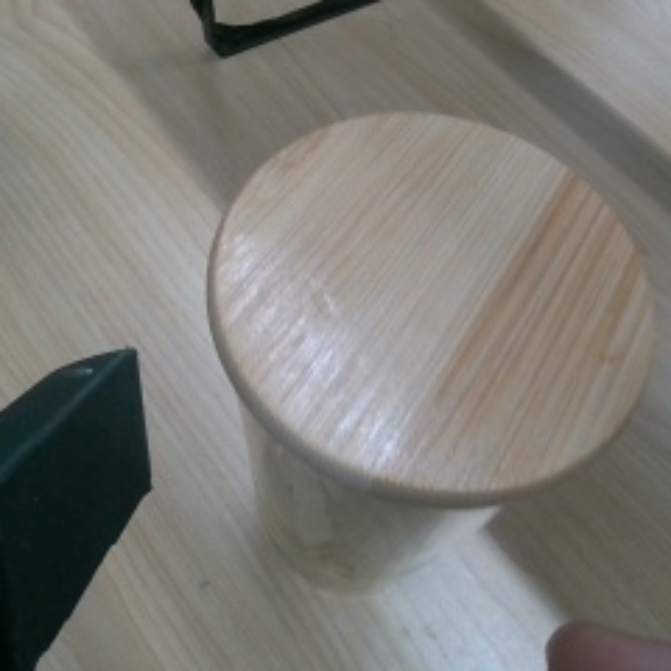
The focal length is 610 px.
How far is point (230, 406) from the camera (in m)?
0.245
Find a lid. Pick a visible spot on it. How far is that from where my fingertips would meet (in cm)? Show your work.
Where the fingertips would meet: at (410, 382), depth ≈ 11.2 cm
Lid: at (429, 294), depth ≈ 10.0 cm
Ahead = object depth - fingertip depth = 10.0 - 11.2 = -1.2 cm
Right of the fingertips ≈ 0.2 cm
Down from the fingertips ≈ -1.5 cm
Straight-line distance = sqrt(ahead^2 + right^2 + down^2) = sqrt((-1.2)^2 + 0.2^2 + (-1.5)^2) = 1.9 cm
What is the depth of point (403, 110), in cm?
33.4
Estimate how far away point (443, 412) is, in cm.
9.1
